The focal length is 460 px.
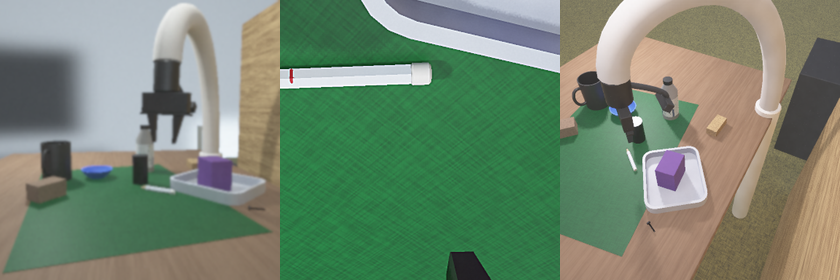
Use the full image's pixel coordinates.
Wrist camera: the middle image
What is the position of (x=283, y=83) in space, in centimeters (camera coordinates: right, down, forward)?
(-6.2, -2.6, 20.3)

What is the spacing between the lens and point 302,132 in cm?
23.3

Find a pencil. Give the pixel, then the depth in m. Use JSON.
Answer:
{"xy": [340, 76], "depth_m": 0.204}

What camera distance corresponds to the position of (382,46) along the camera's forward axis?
208 mm

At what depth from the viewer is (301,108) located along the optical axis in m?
0.22

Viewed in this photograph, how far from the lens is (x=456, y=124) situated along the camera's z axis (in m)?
0.24

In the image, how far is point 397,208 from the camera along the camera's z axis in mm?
273

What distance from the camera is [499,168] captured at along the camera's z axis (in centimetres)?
26.1

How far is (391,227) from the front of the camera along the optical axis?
0.930ft

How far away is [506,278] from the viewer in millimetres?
326
